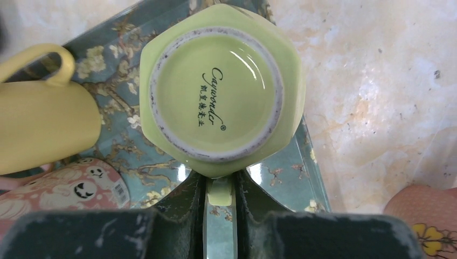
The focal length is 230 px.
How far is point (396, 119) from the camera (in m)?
0.188
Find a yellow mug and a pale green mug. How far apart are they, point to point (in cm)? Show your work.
Yellow mug: pixel (49, 115), depth ≈ 20.3 cm
Pale green mug: pixel (222, 82), depth ≈ 8.3 cm
Offset across the image ≈ 15.6 cm
Depth offset = 20.3 - 8.3 = 12.0 cm
Total distance = √(offset across the image² + depth offset²) = √(15.6² + 12.0²) = 19.7 cm
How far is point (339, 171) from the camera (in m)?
0.210
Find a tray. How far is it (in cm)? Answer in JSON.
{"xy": [105, 49], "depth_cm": 22.9}
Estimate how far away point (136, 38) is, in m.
0.218
